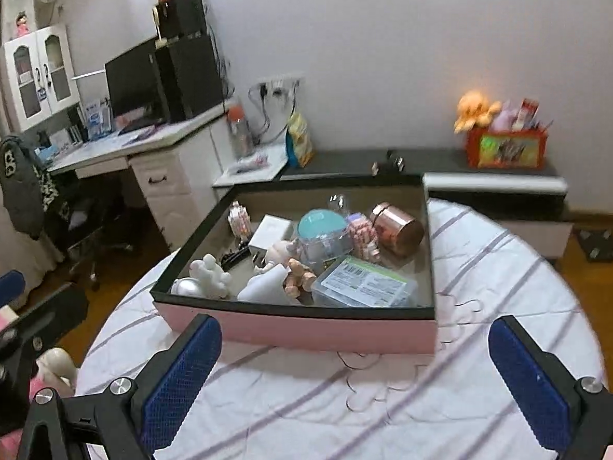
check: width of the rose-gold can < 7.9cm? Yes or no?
Yes
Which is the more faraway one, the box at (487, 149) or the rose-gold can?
box
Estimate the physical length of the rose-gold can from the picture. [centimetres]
7
